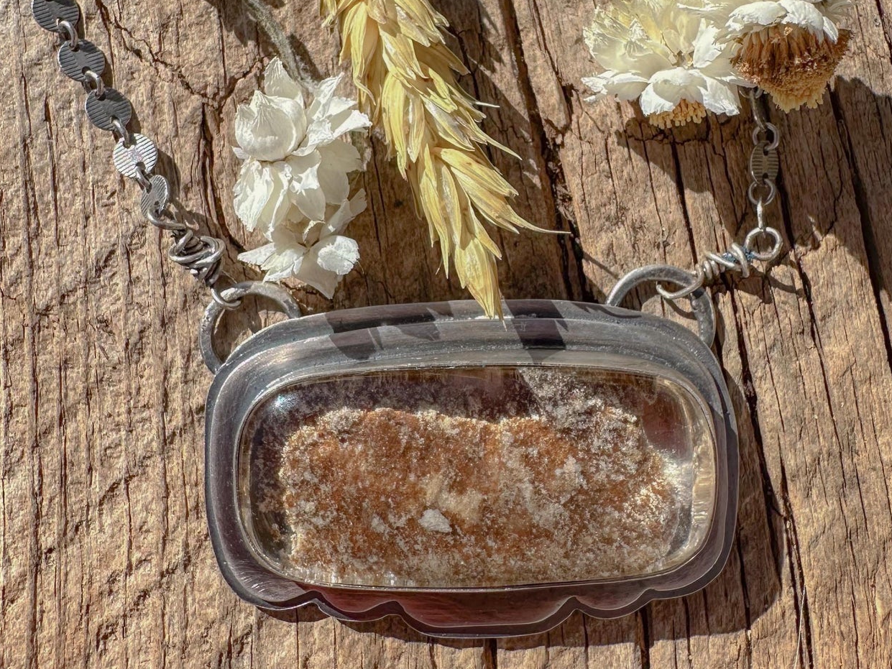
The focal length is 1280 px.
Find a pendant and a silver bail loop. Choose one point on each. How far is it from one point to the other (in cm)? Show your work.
Pendant: at (469, 463), depth ≈ 9.2 cm
Silver bail loop: at (685, 289), depth ≈ 9.8 cm
Gap across the image ≈ 2.0 cm
Depth gap = 9.8 - 9.2 = 0.6 cm
Total distance = √(gap across the image² + depth gap²) = √(2.0² + 0.6²) = 2.1 cm
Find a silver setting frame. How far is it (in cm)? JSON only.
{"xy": [459, 347], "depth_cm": 9.2}
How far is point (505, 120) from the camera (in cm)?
9.9
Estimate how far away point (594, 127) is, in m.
0.10
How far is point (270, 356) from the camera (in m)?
0.09
